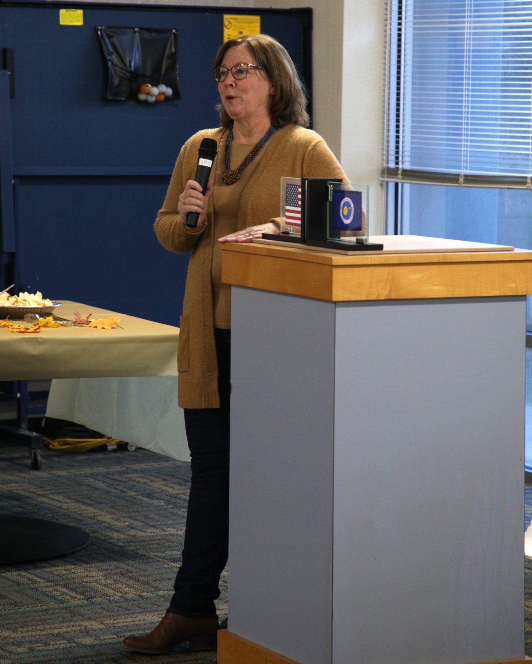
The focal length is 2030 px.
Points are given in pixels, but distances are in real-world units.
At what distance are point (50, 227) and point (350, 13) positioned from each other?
1.72m

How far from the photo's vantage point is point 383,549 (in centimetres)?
370

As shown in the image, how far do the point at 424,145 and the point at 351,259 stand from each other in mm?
5868

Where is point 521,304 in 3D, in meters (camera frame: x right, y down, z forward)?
(0.48, -0.05, 3.84)

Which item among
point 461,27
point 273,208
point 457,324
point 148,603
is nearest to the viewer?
point 457,324

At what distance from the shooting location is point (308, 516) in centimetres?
379

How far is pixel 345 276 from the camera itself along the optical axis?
355 cm

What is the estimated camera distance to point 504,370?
3.84m

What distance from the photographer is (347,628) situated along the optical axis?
12.0 ft

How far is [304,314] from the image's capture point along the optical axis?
3.75 meters

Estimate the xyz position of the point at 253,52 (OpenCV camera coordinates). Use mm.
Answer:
(-30, -643, 4679)

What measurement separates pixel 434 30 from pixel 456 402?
5.57 metres

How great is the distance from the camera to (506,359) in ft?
12.6

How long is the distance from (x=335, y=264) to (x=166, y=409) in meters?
3.75

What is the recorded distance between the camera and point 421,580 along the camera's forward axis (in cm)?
376

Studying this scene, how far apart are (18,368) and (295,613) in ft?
6.79

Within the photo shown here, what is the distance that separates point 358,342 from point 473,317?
28cm

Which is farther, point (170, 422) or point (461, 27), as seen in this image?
point (461, 27)

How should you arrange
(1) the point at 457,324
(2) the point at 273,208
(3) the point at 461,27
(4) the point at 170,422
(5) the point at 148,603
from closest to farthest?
(1) the point at 457,324
(2) the point at 273,208
(5) the point at 148,603
(4) the point at 170,422
(3) the point at 461,27

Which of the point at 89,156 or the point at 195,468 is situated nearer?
the point at 195,468

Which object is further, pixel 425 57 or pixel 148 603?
pixel 425 57

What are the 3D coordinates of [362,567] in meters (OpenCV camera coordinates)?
(0.17, 0.42, 3.67)

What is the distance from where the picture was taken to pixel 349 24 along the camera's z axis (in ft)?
31.1
